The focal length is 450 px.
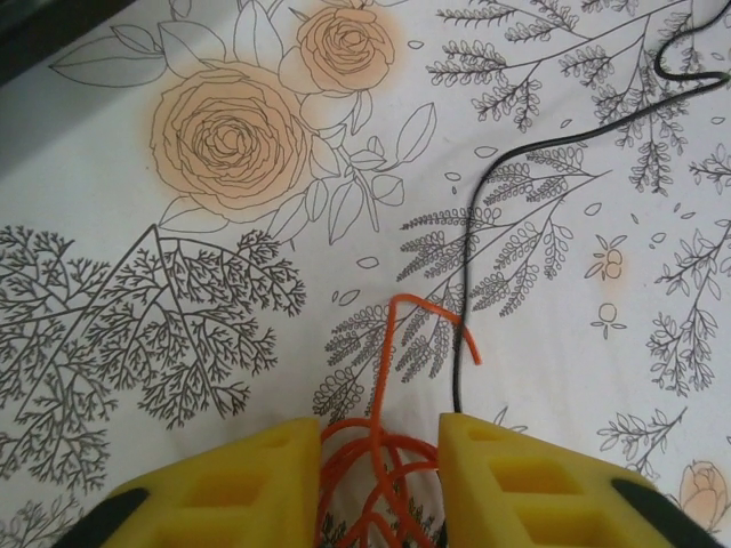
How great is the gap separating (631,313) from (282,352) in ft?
0.326

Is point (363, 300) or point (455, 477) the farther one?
point (363, 300)

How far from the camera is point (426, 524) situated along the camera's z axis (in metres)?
0.107

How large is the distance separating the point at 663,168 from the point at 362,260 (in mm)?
102

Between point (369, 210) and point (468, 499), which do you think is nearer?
point (468, 499)

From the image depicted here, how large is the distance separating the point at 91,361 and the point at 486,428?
85 mm

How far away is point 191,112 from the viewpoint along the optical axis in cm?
11.1

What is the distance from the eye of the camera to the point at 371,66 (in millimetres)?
123

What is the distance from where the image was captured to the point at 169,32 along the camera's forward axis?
0.113 m

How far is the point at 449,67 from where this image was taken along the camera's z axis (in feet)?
0.421

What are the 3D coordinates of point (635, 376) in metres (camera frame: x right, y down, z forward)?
(0.076, 0.029, 0.125)

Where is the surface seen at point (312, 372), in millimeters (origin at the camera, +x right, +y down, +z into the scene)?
(-14, 24, 107)

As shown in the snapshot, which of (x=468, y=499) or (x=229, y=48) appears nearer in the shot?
(x=468, y=499)

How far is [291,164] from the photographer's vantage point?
11.4cm

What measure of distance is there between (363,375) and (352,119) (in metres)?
0.067

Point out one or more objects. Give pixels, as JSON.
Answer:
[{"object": "cables", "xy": [384, 354]}]

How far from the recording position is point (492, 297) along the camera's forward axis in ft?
0.394

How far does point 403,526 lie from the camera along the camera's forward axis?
10.5cm
